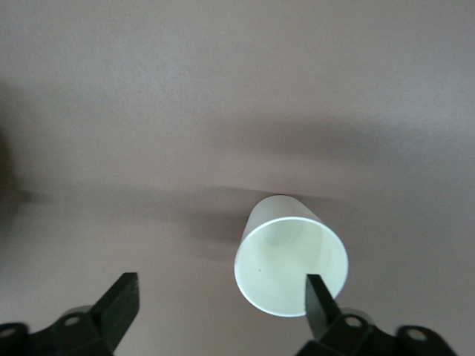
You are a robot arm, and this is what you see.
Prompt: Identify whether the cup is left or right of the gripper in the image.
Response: Pretty sure it's right.

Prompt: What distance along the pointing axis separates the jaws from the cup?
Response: Around 4.3 inches forward.

